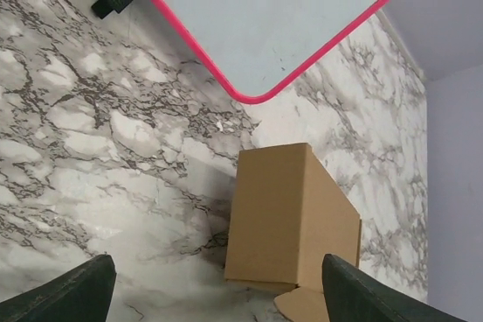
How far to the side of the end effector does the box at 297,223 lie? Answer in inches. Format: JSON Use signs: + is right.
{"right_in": 1.8}

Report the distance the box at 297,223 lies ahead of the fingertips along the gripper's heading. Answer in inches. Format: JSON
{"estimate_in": 2.4}

